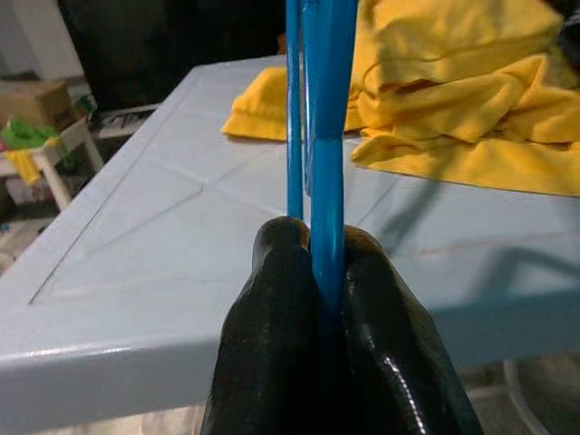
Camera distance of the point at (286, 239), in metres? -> 0.08 metres
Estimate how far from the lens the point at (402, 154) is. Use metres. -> 0.25 metres
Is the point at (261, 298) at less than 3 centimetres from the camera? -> no
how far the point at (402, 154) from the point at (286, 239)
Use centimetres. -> 20 centimetres
